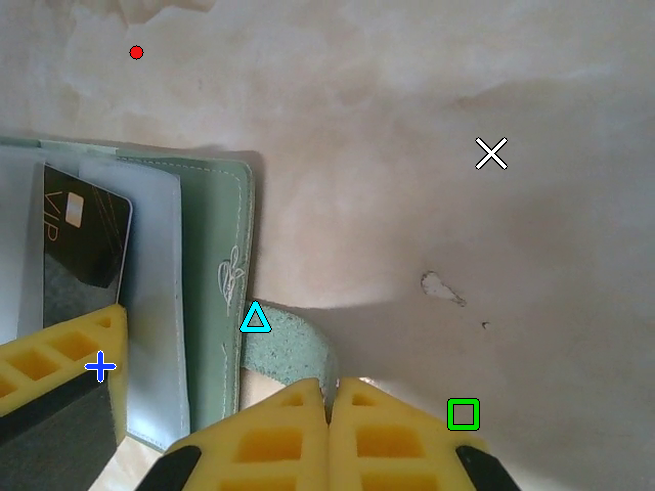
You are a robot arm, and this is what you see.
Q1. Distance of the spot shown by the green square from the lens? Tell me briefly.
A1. The depth is 100 mm.

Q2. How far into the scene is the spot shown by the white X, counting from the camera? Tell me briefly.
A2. Approximately 92 mm.

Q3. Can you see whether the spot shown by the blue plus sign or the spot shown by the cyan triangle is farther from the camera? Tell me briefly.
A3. It would be the spot shown by the cyan triangle.

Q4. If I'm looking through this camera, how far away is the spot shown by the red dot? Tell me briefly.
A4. 134 mm, roughly.

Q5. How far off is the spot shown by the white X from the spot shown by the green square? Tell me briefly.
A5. It's about 64 mm.

